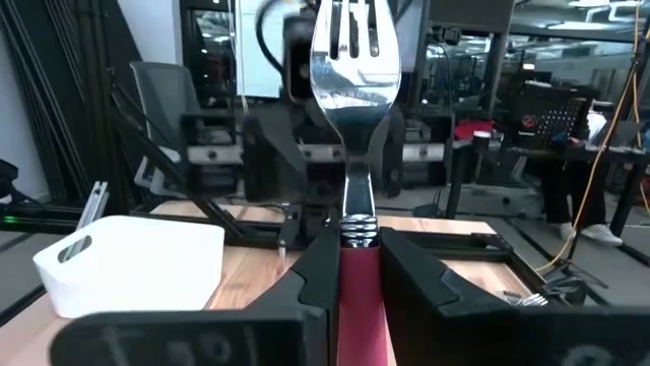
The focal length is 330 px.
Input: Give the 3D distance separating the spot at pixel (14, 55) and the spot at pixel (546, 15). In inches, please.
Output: 178.8 in
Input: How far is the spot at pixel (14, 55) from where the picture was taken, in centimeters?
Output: 221.2 cm
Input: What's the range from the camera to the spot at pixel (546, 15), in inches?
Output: 129.7 in
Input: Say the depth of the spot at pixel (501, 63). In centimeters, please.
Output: 333.1 cm
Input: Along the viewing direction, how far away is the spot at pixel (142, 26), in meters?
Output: 2.973 m
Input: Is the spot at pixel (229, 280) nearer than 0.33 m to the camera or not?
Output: No
